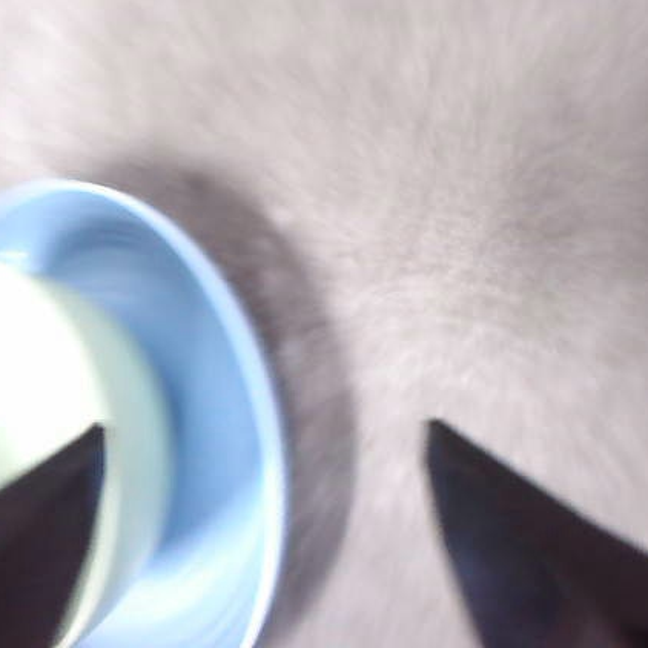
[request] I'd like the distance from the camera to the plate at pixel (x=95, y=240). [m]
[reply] 0.267
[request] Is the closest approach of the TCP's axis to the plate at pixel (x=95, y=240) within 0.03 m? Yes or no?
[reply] No
